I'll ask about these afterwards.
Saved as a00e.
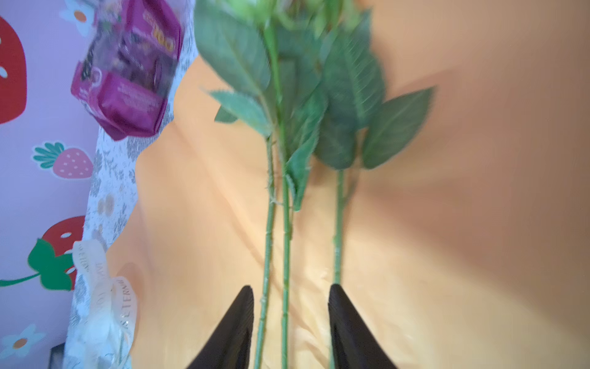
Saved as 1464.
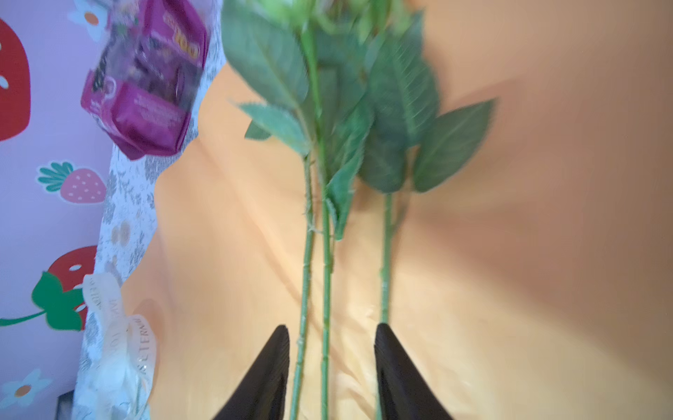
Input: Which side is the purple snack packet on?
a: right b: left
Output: b
